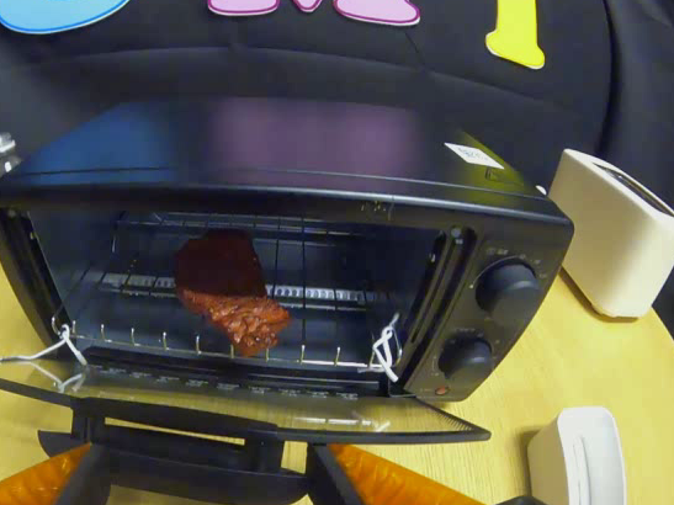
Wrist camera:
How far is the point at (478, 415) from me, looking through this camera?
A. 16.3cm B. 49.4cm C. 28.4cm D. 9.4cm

C.

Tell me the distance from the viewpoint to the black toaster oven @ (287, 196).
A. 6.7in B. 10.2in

A.

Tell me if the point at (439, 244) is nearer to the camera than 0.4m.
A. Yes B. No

A.

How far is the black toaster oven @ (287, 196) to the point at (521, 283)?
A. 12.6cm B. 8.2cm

A.

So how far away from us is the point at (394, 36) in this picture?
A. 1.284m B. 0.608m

B.

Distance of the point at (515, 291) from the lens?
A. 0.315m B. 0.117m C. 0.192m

C.

